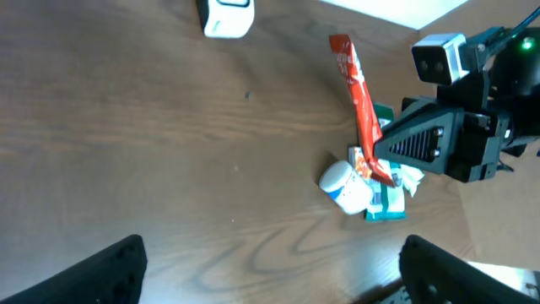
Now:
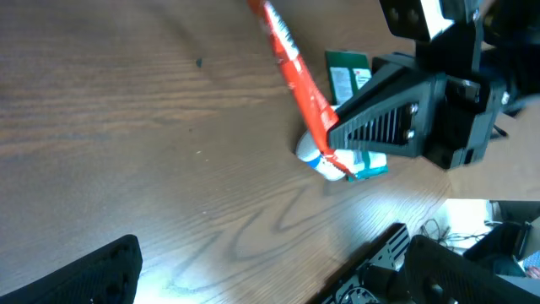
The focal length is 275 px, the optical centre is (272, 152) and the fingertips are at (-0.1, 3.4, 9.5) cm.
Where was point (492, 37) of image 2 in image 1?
[492, 90]
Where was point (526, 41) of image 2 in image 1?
[518, 93]
